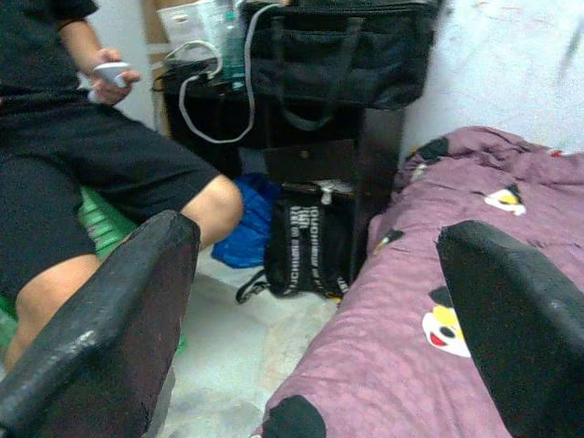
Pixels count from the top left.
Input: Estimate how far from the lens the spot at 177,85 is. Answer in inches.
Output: Around 43in.
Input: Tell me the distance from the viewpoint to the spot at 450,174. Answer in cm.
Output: Around 100cm.
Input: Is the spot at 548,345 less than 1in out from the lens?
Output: No.
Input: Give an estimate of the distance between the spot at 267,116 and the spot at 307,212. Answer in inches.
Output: Around 12in.
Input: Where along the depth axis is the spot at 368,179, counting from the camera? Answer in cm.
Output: Around 104cm.
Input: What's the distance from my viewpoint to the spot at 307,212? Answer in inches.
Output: Around 44in.
